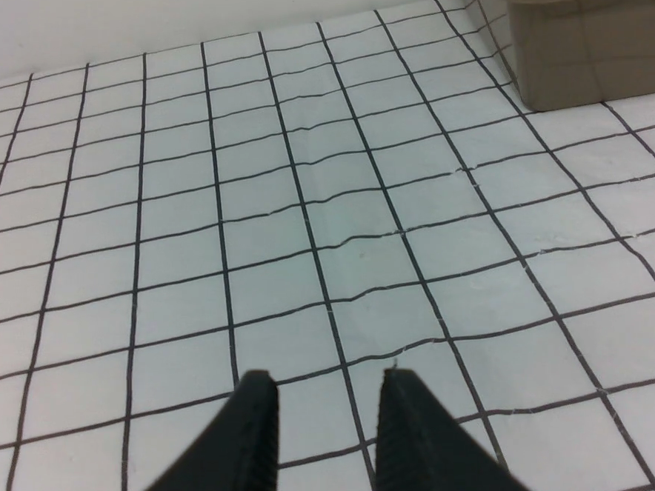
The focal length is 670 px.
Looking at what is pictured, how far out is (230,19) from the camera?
554 millimetres

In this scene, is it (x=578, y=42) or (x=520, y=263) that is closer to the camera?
(x=520, y=263)

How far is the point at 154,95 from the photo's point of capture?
1.643 feet

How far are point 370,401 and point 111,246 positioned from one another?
0.600ft

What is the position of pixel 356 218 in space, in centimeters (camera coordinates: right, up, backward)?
(1.6, 1.5, -36.6)

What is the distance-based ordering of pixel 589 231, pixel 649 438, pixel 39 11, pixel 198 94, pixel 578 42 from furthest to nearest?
1. pixel 39 11
2. pixel 198 94
3. pixel 578 42
4. pixel 589 231
5. pixel 649 438

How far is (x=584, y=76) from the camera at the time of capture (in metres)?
0.391

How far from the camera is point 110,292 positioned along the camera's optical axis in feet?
1.147

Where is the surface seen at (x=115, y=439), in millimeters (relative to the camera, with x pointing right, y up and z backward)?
(-90, -83, -283)

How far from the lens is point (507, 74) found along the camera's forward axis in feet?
1.485

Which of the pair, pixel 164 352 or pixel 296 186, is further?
pixel 296 186

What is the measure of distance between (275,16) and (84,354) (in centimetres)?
34.5

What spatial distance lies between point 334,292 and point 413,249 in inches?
1.88

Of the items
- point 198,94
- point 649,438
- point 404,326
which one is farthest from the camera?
point 198,94

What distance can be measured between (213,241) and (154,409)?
4.25 inches

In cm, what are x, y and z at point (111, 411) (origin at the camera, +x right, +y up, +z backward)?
(-9.5, -7.3, -29.4)

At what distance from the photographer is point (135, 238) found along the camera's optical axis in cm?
38.0

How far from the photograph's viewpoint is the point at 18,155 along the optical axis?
46.4cm

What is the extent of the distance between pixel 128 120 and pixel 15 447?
10.29 inches

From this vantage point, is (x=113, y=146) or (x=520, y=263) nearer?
(x=520, y=263)

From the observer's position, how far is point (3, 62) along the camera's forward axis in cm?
55.7

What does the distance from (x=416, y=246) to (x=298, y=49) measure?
0.245 meters

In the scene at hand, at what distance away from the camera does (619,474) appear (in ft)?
0.798
